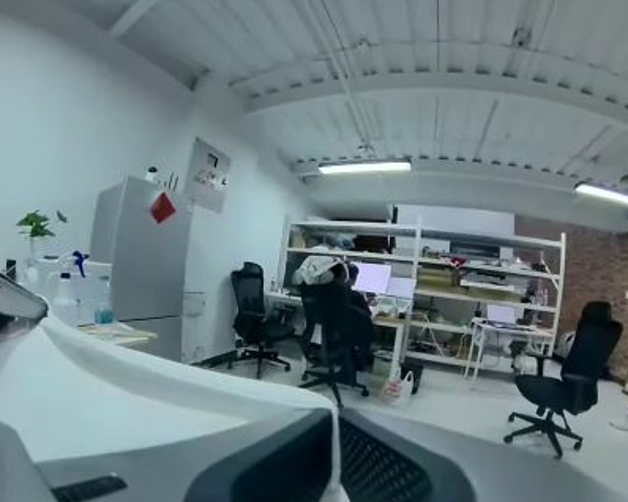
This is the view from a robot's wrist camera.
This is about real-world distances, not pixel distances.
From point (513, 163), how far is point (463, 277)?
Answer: Around 5.6 ft.
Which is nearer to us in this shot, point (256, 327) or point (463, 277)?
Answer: Should be point (256, 327).
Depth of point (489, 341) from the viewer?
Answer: About 7.7 ft.
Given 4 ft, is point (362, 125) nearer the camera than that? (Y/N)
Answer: N
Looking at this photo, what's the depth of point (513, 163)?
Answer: 8.1 ft, roughly.
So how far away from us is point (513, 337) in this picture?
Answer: Estimated at 7.3 ft.
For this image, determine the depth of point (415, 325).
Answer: Its depth is about 8.4 ft.
